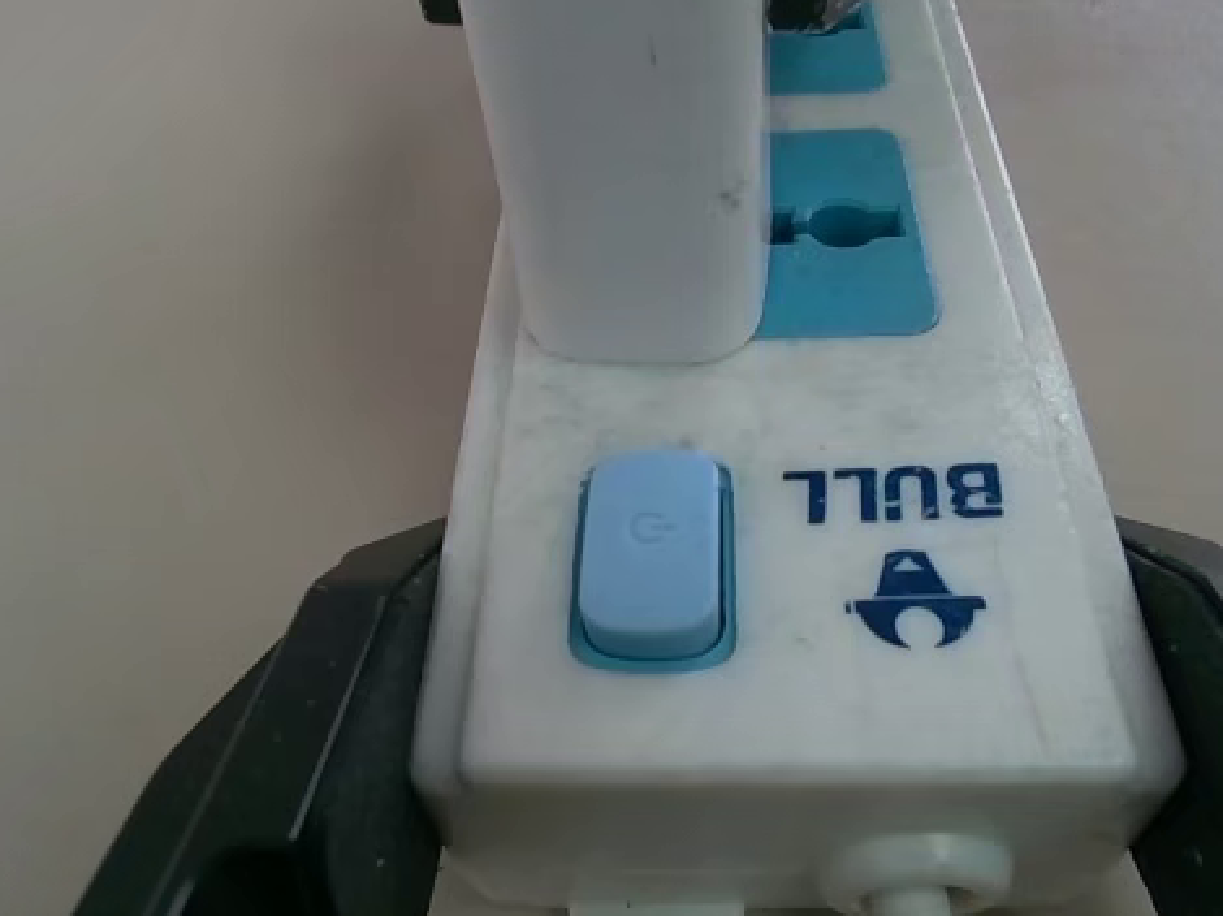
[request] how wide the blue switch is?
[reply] approximately 0.01 metres
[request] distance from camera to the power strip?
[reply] approximately 0.09 metres
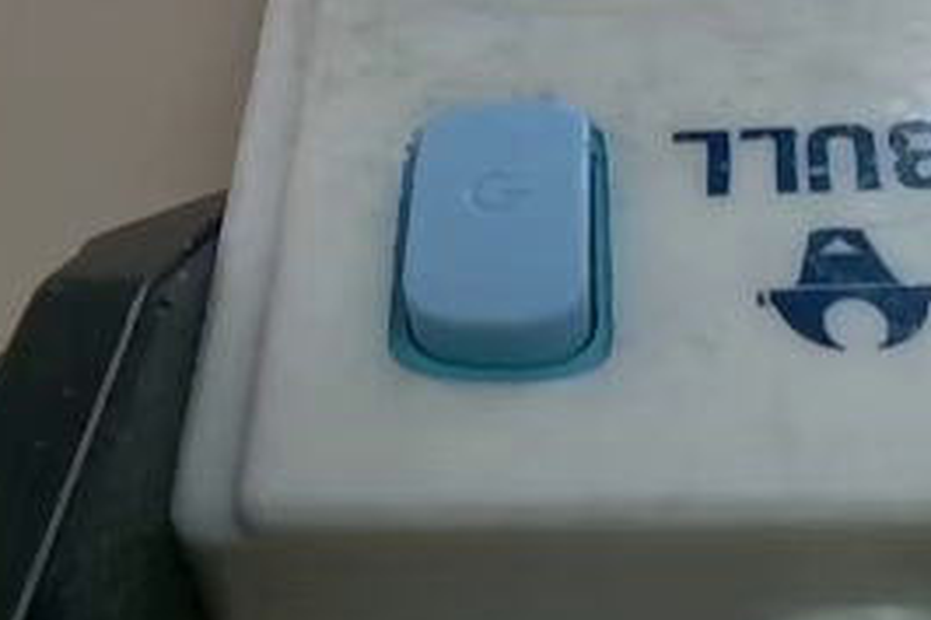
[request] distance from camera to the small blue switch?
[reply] approximately 0.08 metres
